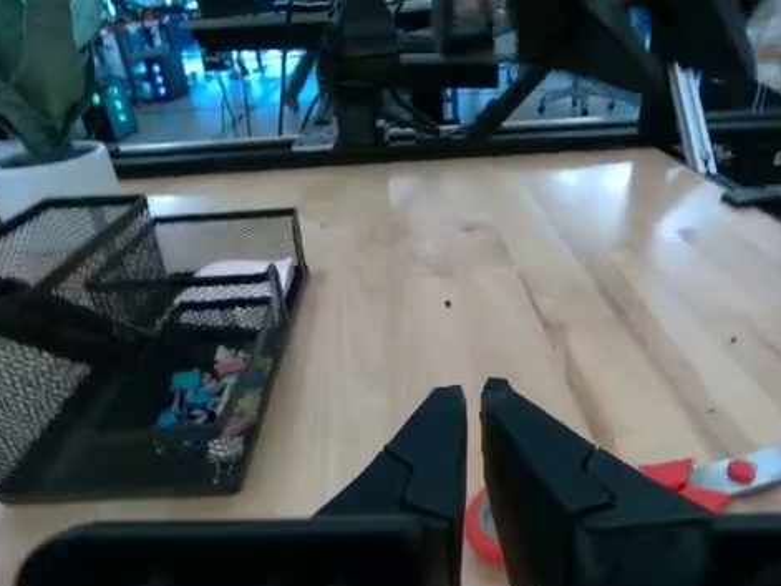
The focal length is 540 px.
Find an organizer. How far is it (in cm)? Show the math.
Location: (45, 357)
Edges: (91, 200), (104, 497)
Span in the image = √((104 - 91)² + (497 - 200)²) = 297 px
True span ≈ 14.4 cm
Depth = focal length × true span / span in the image = 540 × 14.4 / 297 = 26.2 cm
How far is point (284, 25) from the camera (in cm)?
113.2
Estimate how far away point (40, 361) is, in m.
0.248
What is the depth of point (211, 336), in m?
0.314
